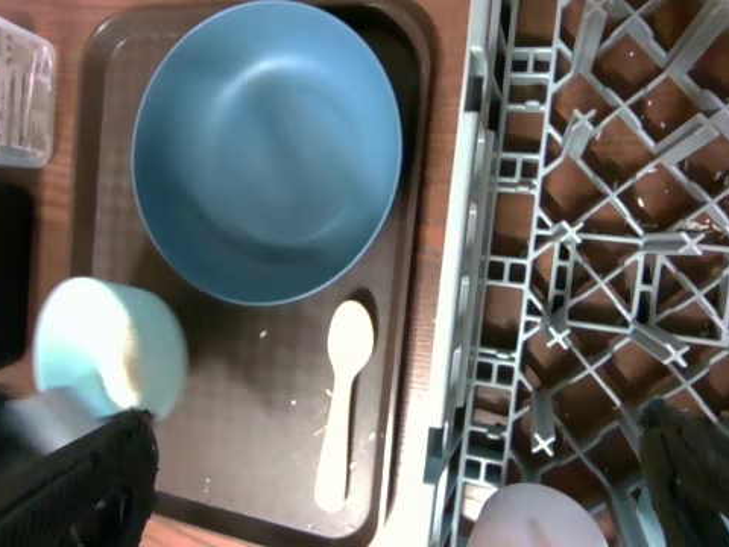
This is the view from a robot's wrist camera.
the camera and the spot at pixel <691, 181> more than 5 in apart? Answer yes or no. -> Yes
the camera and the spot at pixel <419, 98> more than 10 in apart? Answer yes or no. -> Yes
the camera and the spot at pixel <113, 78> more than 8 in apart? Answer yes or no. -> Yes
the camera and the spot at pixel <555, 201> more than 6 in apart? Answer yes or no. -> Yes
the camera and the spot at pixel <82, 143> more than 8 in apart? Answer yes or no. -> Yes
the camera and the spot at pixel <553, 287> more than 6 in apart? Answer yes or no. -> Yes
